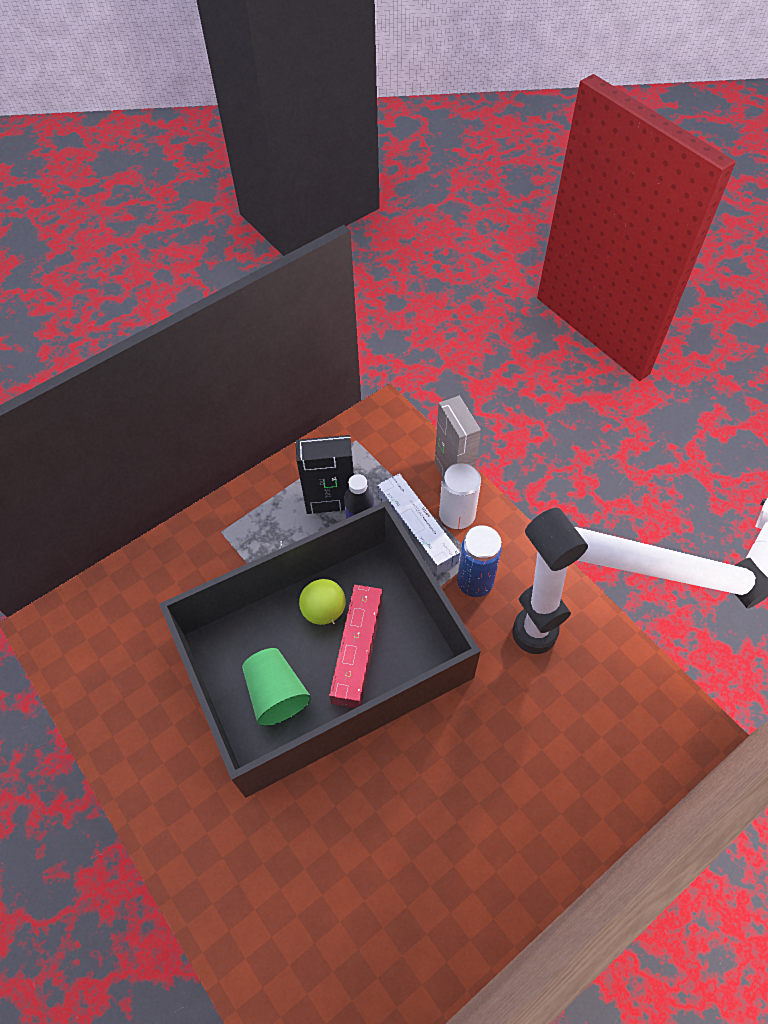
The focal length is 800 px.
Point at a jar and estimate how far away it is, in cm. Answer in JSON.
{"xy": [479, 561], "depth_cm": 126.3}
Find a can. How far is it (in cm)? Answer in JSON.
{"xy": [459, 495], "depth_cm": 134.3}
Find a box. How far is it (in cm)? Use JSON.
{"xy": [455, 435], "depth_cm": 134.2}
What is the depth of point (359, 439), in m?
1.551
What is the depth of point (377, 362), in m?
2.481
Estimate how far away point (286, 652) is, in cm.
132.3
